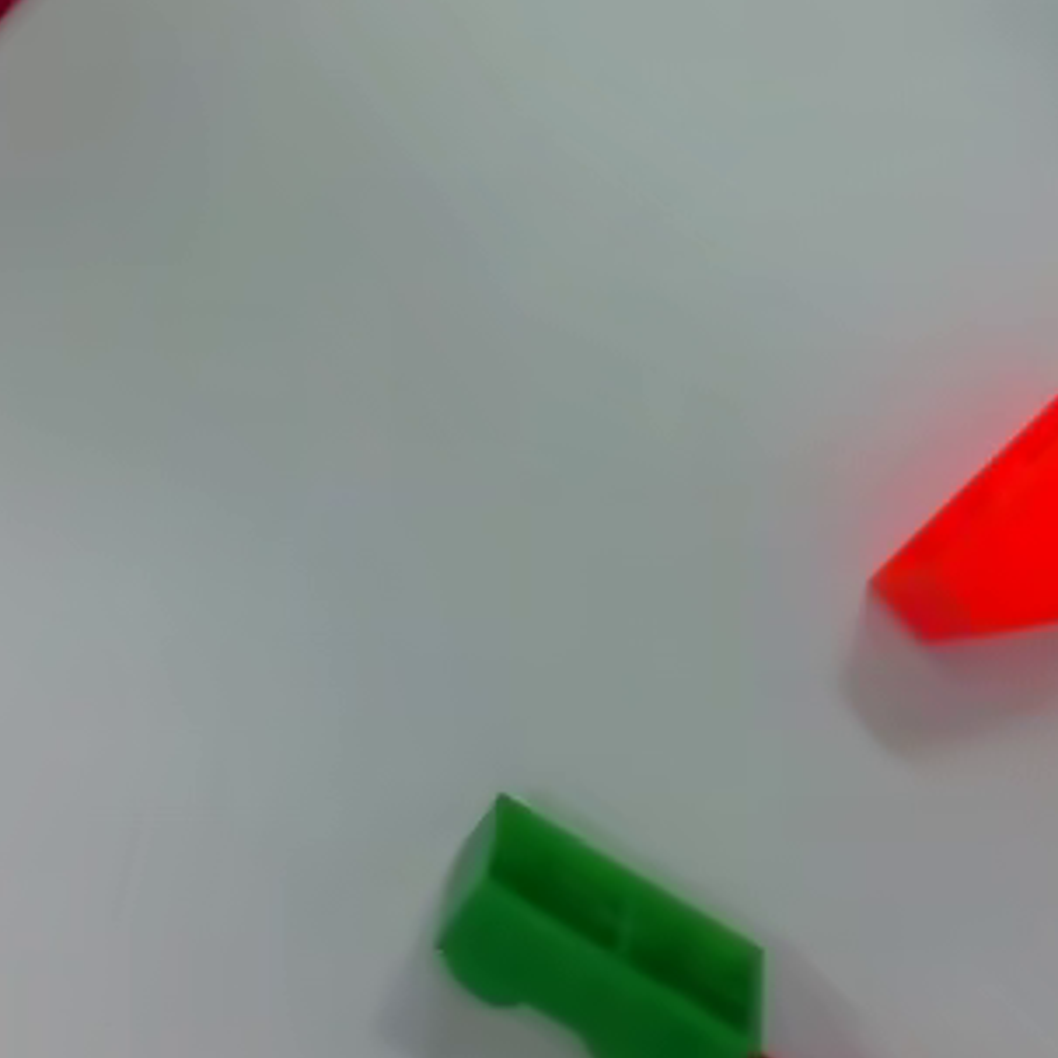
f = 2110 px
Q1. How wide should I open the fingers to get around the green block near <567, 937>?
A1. 1.6cm

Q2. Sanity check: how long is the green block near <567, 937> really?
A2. 3.3cm

